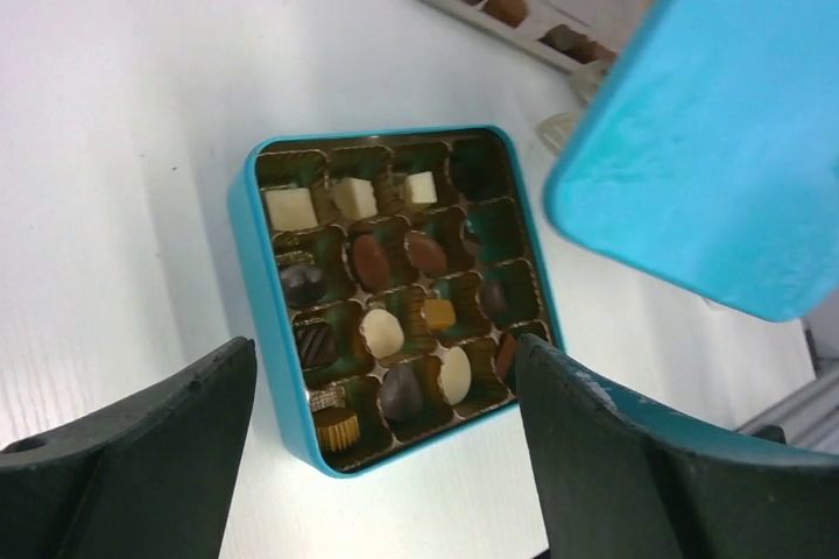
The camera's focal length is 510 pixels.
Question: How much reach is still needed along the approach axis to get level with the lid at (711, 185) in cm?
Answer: The lid at (711, 185) is 9.3cm ahead.

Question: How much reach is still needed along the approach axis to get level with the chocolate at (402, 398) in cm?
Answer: The chocolate at (402, 398) is 5.6cm ahead.

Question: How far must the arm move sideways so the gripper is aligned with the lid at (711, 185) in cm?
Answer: Close to 14.5cm to the right.

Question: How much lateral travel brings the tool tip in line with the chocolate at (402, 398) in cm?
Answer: Probably 0.9cm to the right.

